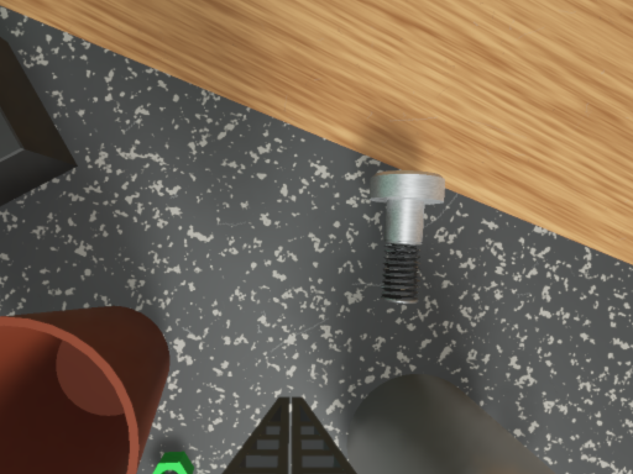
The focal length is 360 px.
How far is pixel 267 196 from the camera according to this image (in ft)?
0.68

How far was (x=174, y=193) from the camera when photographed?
0.20 metres

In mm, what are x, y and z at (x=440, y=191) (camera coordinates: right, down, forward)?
(61, -22, 182)

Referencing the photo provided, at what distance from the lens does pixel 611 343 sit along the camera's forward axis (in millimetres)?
230

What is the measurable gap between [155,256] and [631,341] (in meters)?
0.29

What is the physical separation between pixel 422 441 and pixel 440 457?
1.3 centimetres

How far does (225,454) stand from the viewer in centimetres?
20.7

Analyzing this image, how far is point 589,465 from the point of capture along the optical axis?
0.755 feet

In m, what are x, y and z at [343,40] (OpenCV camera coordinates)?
(0.015, -0.114, 0.209)

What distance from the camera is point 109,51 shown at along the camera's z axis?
0.642 ft

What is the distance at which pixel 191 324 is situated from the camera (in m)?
0.20

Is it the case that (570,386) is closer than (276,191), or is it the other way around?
(276,191)

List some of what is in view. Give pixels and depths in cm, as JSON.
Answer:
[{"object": "bolt", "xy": [404, 226], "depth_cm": 18.6}, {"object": "mug", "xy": [455, 464], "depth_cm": 13.9}, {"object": "cup", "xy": [30, 419], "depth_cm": 17.0}]

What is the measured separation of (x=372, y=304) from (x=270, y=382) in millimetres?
74

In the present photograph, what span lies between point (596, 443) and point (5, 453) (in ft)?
1.04

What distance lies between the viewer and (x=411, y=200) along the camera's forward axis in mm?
186
